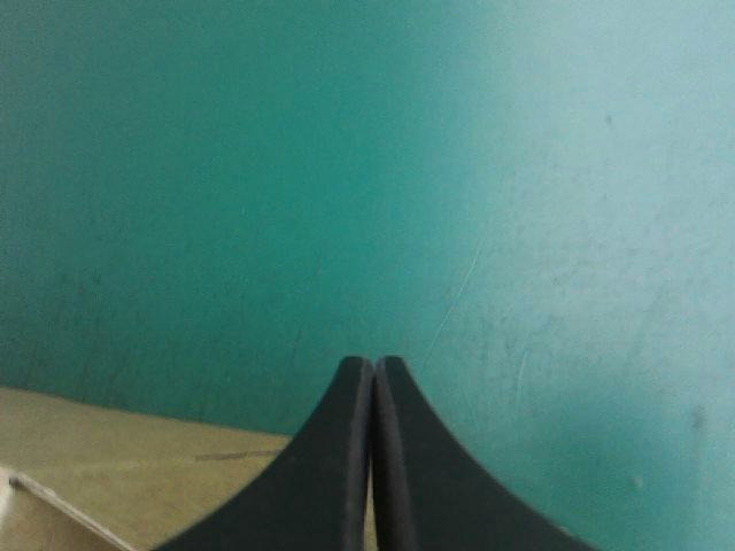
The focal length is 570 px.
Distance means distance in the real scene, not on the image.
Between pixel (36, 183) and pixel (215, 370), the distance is 233 mm.
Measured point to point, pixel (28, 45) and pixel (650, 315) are 522 mm apart.
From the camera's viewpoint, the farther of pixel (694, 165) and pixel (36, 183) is pixel (36, 183).
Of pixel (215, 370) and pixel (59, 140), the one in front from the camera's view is pixel (215, 370).
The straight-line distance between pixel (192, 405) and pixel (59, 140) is 247 mm.
